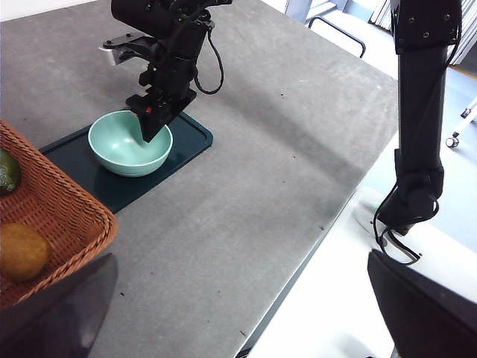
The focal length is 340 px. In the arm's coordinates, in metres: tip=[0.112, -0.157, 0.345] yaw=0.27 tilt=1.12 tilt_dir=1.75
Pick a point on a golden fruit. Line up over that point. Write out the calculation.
Golden fruit: at (23, 251)
Where the gripper would land: below the picture
Error right in the picture: about -0.202 m
Error up in the picture: about 0.139 m
Picture right, in the arm's axes = (cos(yaw), sin(yaw)) = (cos(0.27), sin(0.27)) = (0.964, 0.267)
Picture up, in the arm's axes = (-sin(yaw), cos(yaw)) = (-0.267, 0.964)
Move = error right * picture right + error up * picture up = -0.202 * (0.964, 0.267) + 0.139 * (-0.267, 0.964) = (-0.232, 0.080) m
New position = tip + move = (0.112, -0.157) + (-0.232, 0.080) = (-0.120, -0.077) m
Distance to move = sqrt((-0.232)^2 + 0.080^2) = 0.245 m
Lined up before the move (within 0.02 m)? 0.245 >= 0.02, so no
